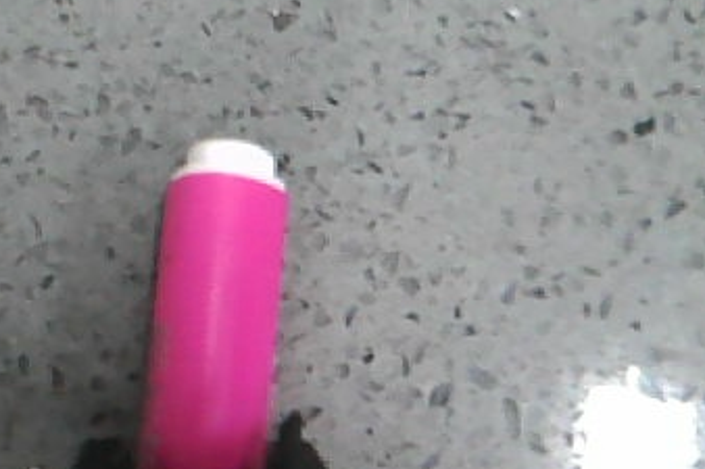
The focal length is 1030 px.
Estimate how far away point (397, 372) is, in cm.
13.3
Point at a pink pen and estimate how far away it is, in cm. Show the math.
Pixel: (226, 209)
Edge pixels: (140, 450), (262, 460)
Apparent size = √((262 - 140)² + (460 - 450)²) = 122 px
Physical size ≈ 1.4 cm
Distance = focal length × physical size / apparent size = 1030 × 1.4 / 122 = 11.8 cm
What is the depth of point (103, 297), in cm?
14.0
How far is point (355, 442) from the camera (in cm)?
13.1
